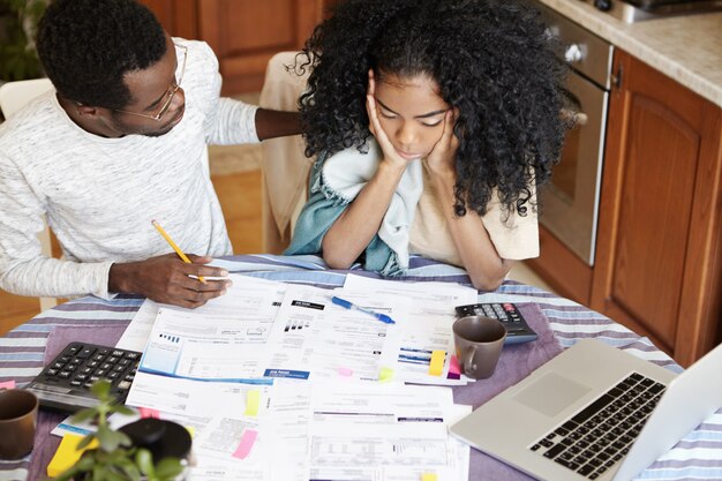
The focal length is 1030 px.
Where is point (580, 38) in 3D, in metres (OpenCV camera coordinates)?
(0.56, -0.51, 2.61)

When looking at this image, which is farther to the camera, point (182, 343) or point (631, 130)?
point (631, 130)

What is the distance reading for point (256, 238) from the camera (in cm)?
333

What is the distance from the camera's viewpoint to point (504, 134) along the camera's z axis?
1.69 meters

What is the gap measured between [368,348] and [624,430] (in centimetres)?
39

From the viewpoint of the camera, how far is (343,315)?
1.64m

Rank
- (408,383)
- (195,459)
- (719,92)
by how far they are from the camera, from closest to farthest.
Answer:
(195,459) < (408,383) < (719,92)

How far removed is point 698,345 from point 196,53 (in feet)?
4.56

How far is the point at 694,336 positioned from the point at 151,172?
138cm

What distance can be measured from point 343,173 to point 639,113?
3.17 feet

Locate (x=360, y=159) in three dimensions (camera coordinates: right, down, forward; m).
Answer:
(0.00, -0.14, 1.85)

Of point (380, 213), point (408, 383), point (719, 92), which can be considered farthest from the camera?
point (719, 92)

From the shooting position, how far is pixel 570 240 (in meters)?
2.86

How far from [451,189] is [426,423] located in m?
0.51

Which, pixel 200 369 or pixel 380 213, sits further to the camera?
pixel 380 213

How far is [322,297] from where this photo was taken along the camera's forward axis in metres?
1.69

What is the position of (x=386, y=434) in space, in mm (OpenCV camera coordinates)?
(35, 261, 1388)

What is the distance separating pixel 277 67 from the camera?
7.18 feet

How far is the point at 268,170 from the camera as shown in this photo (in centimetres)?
234

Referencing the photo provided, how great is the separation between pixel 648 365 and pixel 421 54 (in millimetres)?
589

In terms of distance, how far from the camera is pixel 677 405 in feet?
4.11

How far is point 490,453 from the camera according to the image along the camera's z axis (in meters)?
1.35

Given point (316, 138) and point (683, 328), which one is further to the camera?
point (683, 328)
